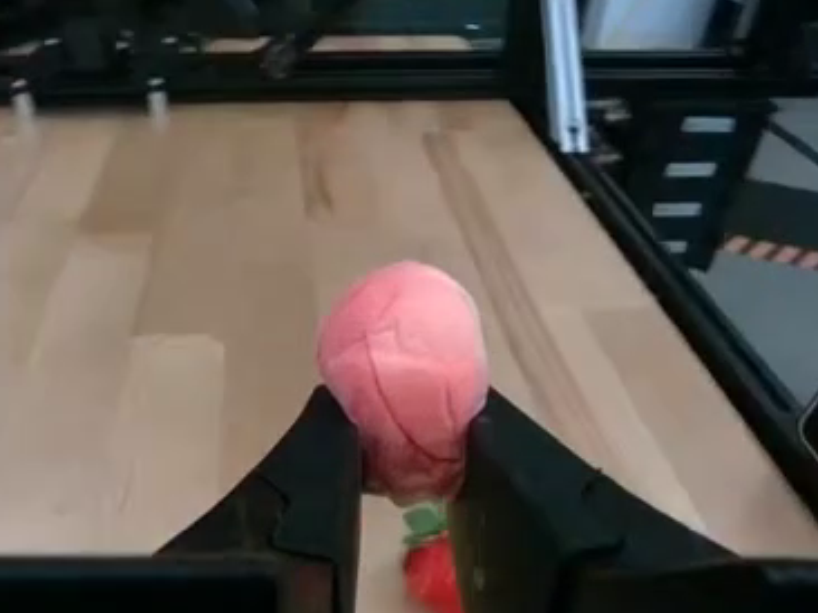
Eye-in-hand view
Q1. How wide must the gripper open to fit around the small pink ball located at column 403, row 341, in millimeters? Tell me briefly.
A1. About 20 mm.

